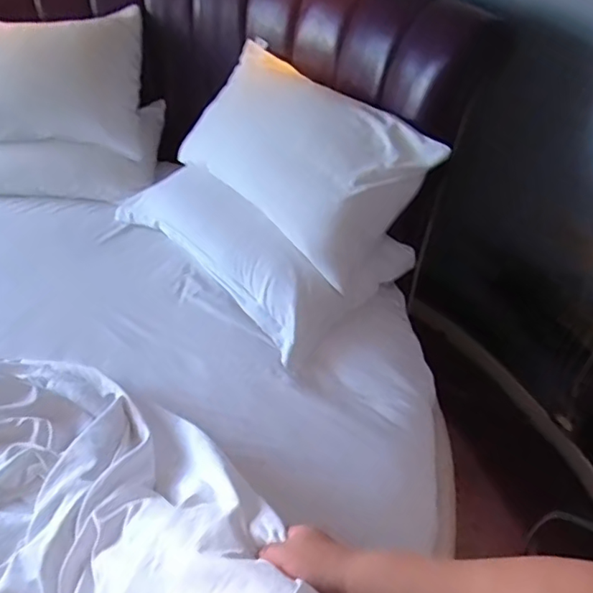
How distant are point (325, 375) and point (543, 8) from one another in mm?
905

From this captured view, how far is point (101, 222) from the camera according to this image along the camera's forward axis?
1648 millimetres

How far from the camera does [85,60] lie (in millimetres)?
1500

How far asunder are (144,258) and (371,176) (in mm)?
722

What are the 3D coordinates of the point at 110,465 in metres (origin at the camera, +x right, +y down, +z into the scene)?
(-0.308, 0.279, 0.881)

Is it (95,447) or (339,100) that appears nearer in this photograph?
(95,447)

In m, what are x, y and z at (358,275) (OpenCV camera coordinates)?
(0.162, -0.055, 1.387)

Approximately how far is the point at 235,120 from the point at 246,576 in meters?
1.23

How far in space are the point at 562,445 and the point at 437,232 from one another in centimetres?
79.7

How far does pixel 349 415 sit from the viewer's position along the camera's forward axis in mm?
1151

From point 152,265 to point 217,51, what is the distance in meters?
0.67

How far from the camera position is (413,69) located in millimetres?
1168

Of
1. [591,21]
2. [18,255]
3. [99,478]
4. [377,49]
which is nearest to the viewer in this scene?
[99,478]

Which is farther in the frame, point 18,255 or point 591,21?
point 18,255

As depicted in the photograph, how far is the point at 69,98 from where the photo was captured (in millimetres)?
1548

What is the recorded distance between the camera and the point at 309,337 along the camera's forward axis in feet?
4.13

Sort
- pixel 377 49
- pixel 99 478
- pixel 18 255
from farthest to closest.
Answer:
pixel 18 255
pixel 377 49
pixel 99 478

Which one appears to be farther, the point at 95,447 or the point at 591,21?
the point at 591,21

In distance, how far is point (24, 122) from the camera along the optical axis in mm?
1573

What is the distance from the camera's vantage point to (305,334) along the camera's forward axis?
1.26 meters

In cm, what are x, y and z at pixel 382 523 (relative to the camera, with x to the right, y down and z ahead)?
(15.9, 42.2, 99.0)

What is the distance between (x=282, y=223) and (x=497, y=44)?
62.1 centimetres

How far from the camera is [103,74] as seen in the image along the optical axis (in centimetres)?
153.8
